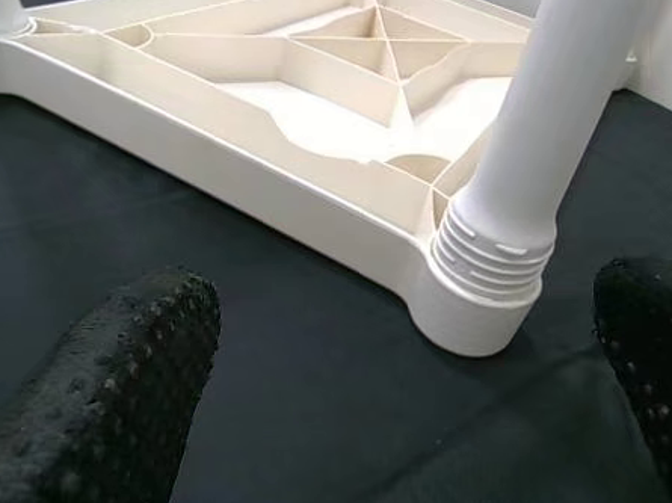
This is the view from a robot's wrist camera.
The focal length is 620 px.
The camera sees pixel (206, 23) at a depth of 441 millimetres.
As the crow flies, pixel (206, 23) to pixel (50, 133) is 167 millimetres.
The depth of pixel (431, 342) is 255 millimetres.
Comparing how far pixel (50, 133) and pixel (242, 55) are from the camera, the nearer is pixel (50, 133).
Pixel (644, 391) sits 86 millimetres from the camera.
